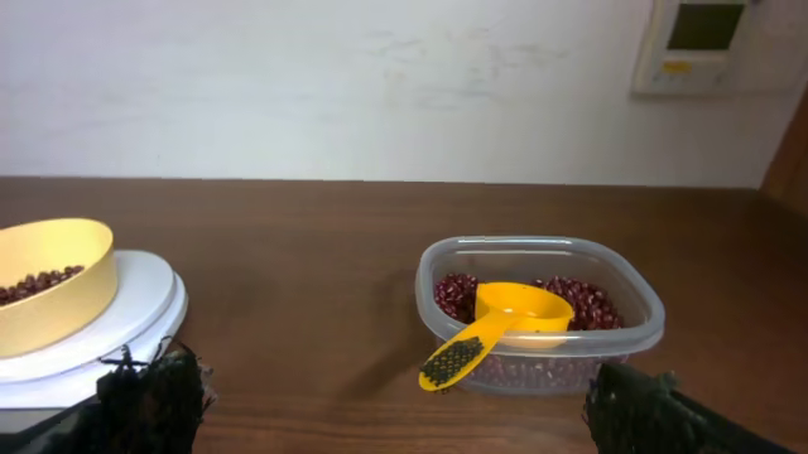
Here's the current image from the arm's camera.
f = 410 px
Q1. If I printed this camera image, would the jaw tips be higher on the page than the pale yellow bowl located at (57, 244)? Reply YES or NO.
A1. NO.

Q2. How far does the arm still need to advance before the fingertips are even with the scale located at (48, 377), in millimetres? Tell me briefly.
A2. Around 131 millimetres forward.

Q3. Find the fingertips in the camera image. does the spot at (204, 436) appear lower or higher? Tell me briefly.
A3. The spot at (204, 436) is lower in the camera image.

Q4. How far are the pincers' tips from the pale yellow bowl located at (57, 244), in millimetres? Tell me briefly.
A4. Close to 377 millimetres.

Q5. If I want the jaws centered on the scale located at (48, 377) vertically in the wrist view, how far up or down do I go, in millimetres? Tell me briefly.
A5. 133 millimetres down.

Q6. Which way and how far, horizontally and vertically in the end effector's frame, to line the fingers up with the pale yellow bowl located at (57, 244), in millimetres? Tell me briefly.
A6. You'd move 288 millimetres left and 83 millimetres down.

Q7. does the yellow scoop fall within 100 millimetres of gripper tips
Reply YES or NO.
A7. NO.

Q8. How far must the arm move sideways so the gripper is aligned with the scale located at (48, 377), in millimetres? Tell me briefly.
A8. That's 235 millimetres left.

